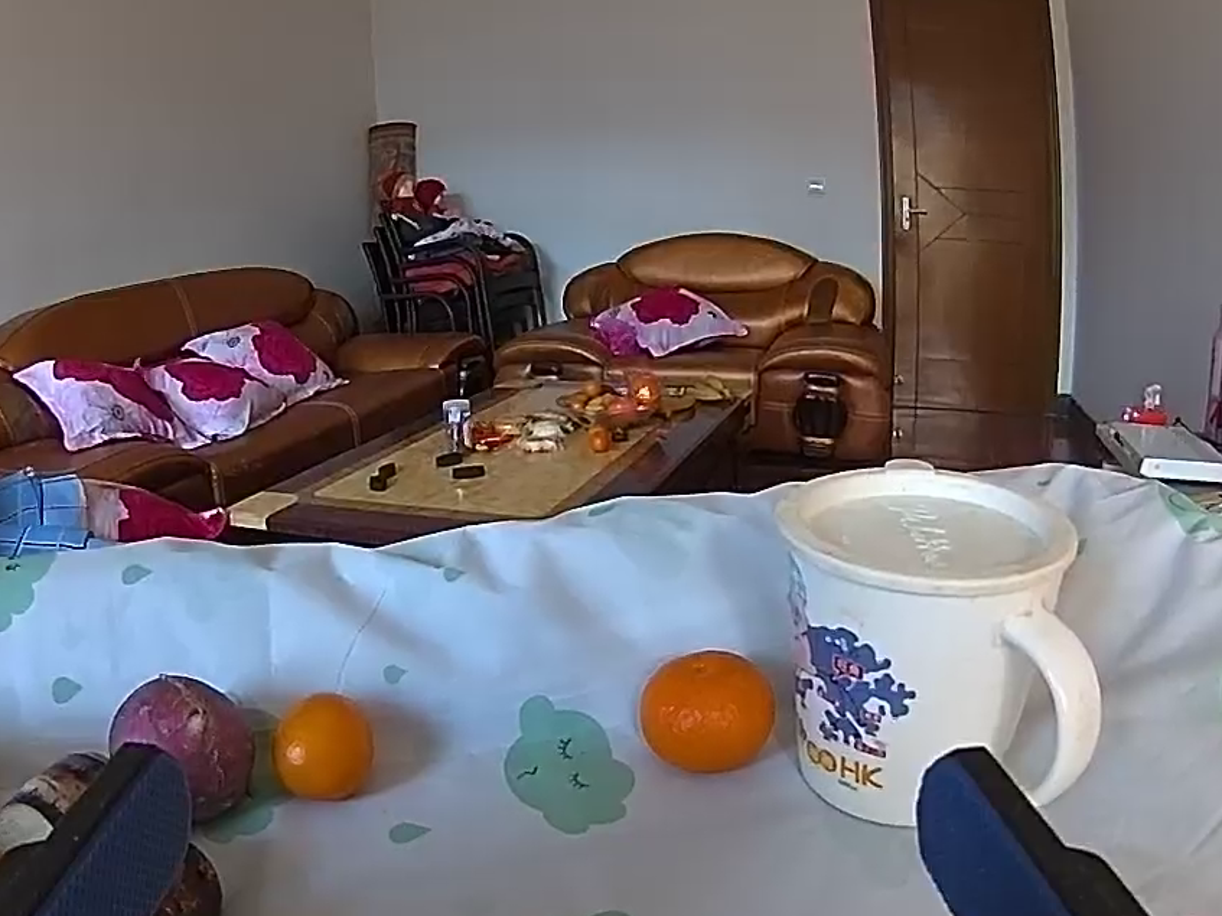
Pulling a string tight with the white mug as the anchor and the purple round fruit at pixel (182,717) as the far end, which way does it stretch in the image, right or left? left
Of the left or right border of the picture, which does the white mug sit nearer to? right
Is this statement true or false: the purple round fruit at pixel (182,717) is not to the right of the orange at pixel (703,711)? true
